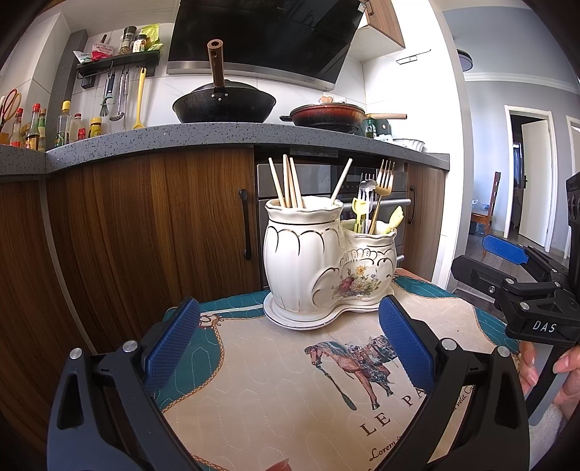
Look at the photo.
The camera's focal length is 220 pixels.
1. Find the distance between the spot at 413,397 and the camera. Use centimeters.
14.2 cm
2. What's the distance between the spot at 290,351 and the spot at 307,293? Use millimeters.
71 mm
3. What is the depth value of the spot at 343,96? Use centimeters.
115.7 cm
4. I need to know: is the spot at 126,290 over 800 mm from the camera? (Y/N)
N
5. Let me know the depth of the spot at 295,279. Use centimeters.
22.1 cm
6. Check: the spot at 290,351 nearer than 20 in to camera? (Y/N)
Y
